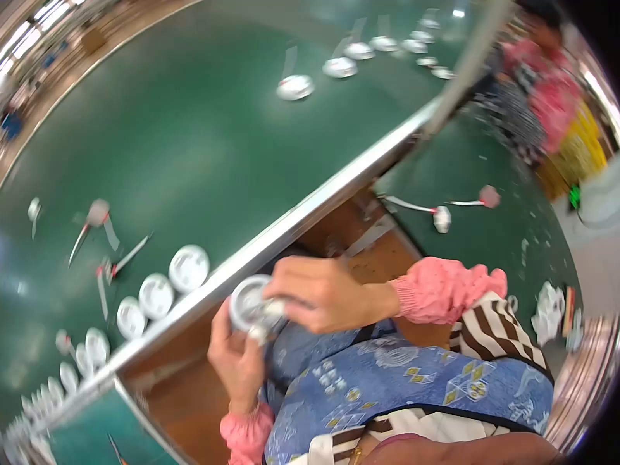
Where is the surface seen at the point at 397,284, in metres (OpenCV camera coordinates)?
(0.120, 0.068, 0.301)

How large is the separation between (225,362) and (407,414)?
0.720ft

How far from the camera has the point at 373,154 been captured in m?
0.443

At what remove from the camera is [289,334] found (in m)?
0.459

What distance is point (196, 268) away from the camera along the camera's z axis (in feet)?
1.206

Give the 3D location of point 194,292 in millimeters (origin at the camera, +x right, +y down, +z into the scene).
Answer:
(-197, 105, 366)

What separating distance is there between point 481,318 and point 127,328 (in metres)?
0.594

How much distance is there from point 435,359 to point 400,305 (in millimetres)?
92

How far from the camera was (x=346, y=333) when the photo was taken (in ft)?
1.371

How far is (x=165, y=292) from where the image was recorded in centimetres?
35.8

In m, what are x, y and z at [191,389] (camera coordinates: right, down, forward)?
(-0.741, 1.037, 1.163)

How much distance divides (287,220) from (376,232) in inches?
13.83

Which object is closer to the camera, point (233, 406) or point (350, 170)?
point (233, 406)

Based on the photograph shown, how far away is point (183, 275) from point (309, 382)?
285 millimetres

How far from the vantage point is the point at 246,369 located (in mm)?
251

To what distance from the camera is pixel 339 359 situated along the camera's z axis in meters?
0.321

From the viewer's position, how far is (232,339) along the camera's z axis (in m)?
0.299

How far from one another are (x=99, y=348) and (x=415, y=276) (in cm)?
62.2

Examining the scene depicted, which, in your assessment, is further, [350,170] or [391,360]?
[350,170]

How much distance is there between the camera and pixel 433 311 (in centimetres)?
27.6
